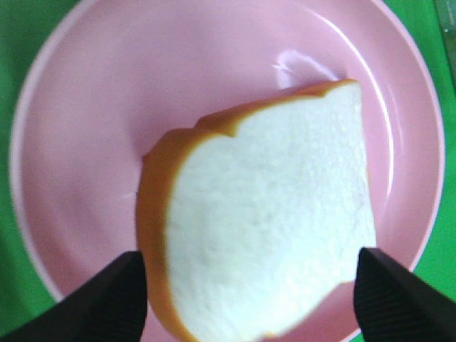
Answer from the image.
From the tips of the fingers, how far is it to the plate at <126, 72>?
Around 11.4 cm.
